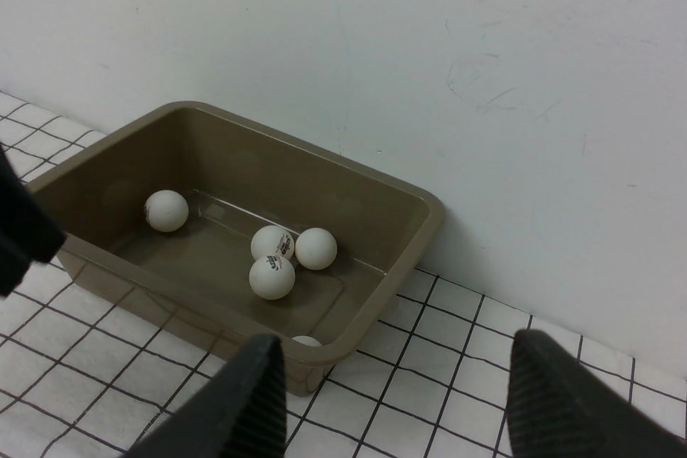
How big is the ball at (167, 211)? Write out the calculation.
Real span ≈ 4.0 cm
Edges: (144, 211), (188, 211)
Span in pixels = 188 - 144 = 44 px
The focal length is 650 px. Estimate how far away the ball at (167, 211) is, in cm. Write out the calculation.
Distance from the camera = focal length * real span / span in pixels = 650 * 4.0 / 44 = 59.1 cm
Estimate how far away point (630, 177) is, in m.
0.499
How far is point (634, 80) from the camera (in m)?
0.458
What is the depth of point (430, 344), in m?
0.566
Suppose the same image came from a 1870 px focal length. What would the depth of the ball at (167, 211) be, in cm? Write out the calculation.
Distance from the camera = focal length * real span / span in pixels = 1870 * 4.0 / 44 = 170.0 cm
